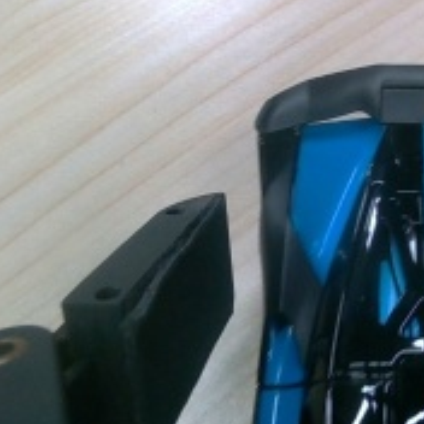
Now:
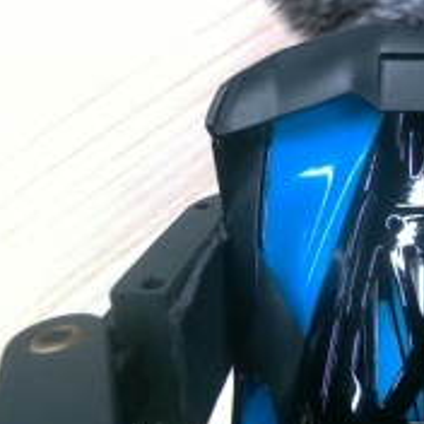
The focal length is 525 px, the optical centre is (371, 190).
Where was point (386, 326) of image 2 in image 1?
moved
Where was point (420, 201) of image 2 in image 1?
moved
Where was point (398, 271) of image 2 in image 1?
moved
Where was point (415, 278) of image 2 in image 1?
moved
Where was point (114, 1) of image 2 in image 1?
out of view
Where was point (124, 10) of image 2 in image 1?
out of view
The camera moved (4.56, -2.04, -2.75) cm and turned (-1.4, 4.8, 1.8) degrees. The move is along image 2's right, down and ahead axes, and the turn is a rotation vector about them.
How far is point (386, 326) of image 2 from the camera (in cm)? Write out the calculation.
In image 1: it moved, so can't triangulate
Depth ≈ 7.5 cm
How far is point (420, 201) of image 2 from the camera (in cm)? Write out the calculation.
In image 1: it moved, so can't triangulate
Depth ≈ 7.7 cm
